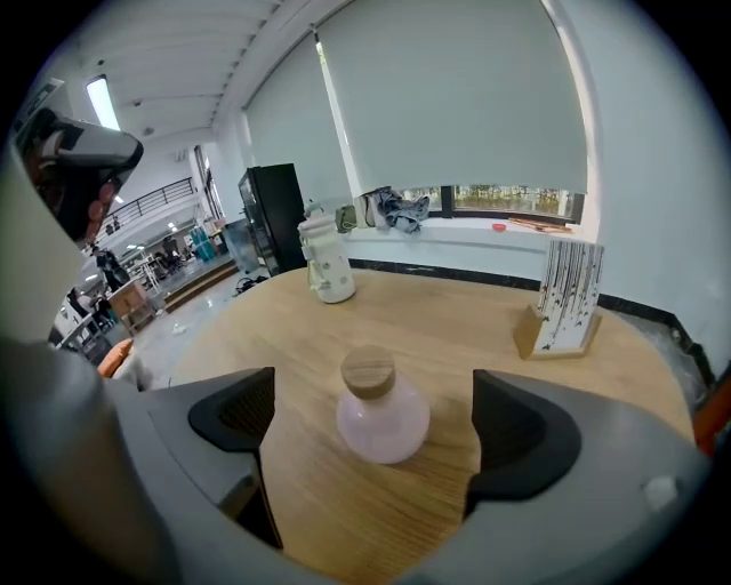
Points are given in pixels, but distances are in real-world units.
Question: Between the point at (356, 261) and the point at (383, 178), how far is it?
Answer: 0.759 m

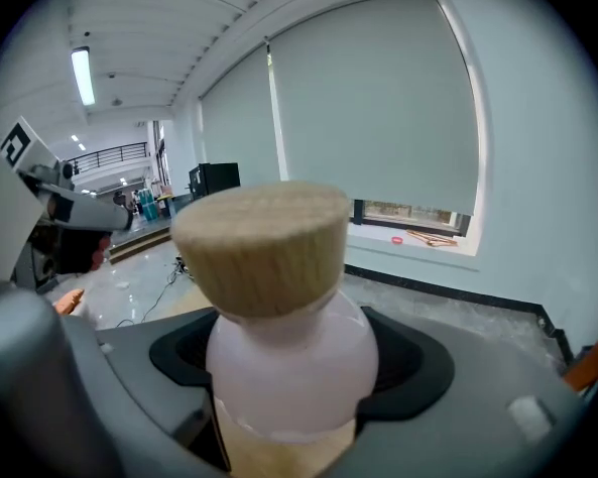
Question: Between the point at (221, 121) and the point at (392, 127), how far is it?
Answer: 2.272 m

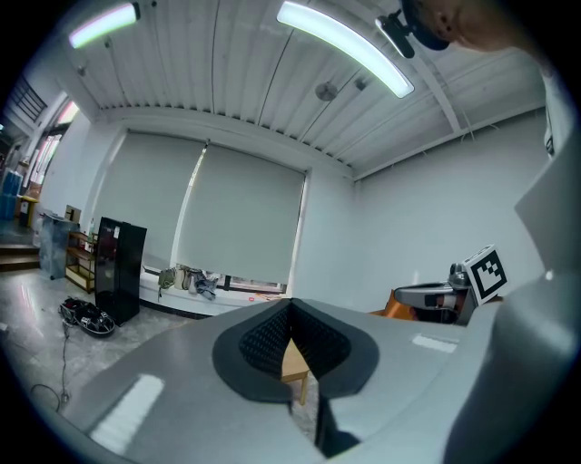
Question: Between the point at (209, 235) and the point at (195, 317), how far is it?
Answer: 1.137 m

